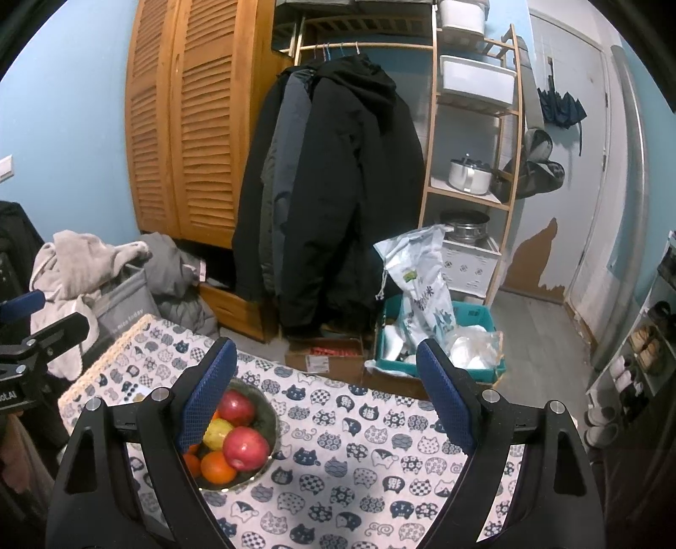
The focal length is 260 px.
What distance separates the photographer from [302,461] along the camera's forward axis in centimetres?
34.4

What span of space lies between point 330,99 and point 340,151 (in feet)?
0.471

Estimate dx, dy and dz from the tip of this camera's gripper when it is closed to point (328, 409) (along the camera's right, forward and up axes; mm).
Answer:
(1, 307, -214)

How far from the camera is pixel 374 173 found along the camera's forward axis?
0.611 m

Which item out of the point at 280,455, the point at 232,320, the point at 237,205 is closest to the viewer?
the point at 280,455

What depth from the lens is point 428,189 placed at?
72.0 centimetres

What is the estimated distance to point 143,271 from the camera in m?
0.609

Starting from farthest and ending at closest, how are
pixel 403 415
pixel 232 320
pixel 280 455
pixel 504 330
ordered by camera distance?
1. pixel 504 330
2. pixel 232 320
3. pixel 403 415
4. pixel 280 455

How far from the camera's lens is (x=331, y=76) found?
1.730ft

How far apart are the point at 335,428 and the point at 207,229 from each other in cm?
78.8

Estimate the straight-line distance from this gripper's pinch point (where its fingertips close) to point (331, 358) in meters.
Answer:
0.744

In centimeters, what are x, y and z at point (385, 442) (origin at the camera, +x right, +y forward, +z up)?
(10.7, 38.9, -30.5)

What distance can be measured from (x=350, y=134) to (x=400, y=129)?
0.293 meters

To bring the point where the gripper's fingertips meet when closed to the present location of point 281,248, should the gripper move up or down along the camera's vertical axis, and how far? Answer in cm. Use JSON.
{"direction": "up", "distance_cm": 10.1}

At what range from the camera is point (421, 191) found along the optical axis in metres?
0.744

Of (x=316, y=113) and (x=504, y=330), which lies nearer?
(x=316, y=113)

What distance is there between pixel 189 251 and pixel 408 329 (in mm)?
968

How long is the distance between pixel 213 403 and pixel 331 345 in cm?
87.8

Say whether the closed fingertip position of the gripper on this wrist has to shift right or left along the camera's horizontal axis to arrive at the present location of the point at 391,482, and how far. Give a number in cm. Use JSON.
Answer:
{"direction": "right", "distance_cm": 10.8}

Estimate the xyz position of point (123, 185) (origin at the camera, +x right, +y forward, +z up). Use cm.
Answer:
(-98.6, 92.9, 42.5)

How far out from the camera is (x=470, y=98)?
0.555 meters

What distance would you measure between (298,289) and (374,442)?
0.424m

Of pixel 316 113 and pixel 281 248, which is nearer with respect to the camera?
pixel 316 113

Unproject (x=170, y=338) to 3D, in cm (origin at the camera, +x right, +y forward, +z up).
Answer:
(-39.8, 56.7, -16.8)

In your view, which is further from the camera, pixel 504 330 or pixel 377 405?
pixel 504 330

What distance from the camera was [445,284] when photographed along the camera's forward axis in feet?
2.351

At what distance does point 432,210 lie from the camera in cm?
96.8
